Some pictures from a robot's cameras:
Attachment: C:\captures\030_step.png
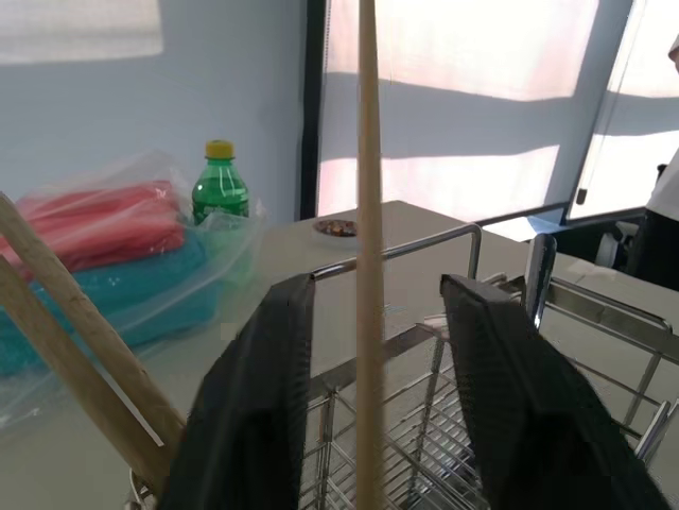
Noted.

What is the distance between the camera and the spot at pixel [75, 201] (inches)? 17.1 inches
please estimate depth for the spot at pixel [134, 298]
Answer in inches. 13.3 inches
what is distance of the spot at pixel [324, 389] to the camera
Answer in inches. 5.3 inches
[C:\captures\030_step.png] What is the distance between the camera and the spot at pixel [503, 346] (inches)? 2.7 inches
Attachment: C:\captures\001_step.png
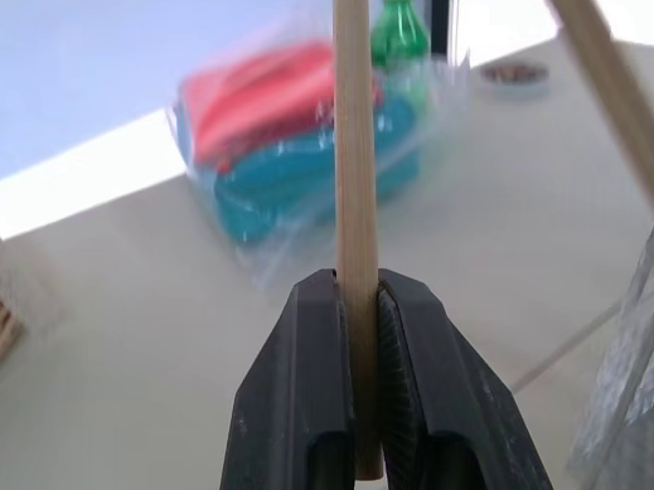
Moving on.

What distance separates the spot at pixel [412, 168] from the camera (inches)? 16.5 inches
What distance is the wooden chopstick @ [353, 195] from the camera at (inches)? 3.4 inches
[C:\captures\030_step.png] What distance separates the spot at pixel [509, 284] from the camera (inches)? 8.1 inches
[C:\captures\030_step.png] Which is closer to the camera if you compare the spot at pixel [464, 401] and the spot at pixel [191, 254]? the spot at pixel [464, 401]
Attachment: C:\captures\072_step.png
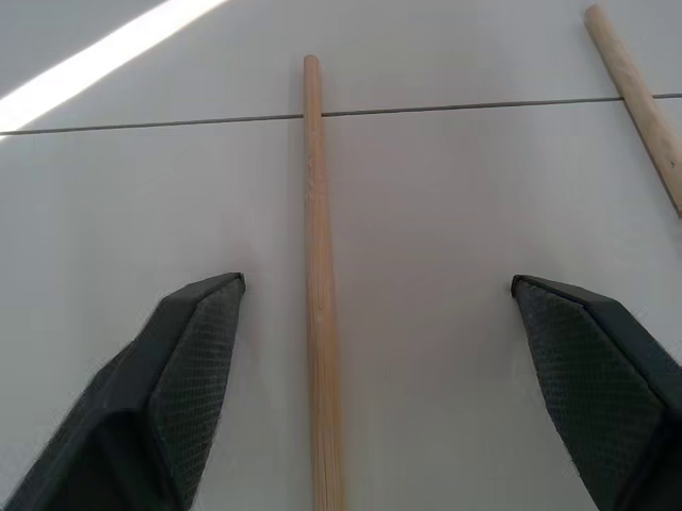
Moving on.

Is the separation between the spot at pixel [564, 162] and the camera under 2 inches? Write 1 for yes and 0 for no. 0
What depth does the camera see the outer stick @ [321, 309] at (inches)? 3.8 inches
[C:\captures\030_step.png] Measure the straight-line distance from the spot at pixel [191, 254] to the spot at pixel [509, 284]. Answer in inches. 10.5 inches
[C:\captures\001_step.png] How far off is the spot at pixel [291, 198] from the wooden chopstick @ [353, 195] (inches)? 11.9 inches
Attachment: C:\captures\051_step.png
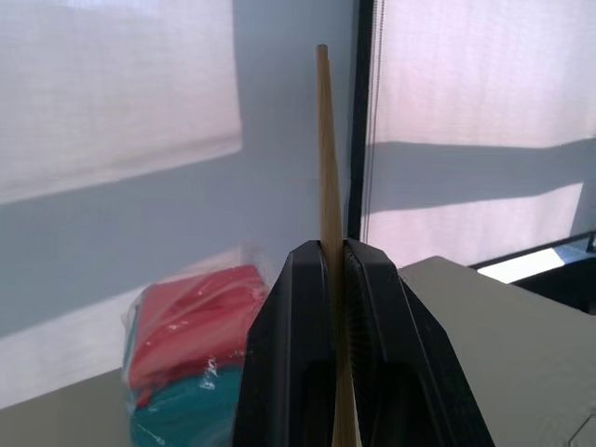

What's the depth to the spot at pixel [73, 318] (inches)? 25.0 inches
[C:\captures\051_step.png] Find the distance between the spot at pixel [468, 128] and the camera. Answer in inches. 40.1 inches
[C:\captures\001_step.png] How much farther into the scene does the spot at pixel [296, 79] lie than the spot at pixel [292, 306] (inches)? 13.7 inches
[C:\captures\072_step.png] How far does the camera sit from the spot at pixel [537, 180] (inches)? 4.7 inches
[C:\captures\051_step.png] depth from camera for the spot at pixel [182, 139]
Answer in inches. 25.9 inches
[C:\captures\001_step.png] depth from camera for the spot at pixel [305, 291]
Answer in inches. 3.2 inches
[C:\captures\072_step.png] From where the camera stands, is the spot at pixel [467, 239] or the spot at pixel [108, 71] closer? the spot at pixel [467, 239]
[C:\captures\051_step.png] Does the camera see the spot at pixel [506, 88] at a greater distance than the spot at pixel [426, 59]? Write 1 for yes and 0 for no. 1
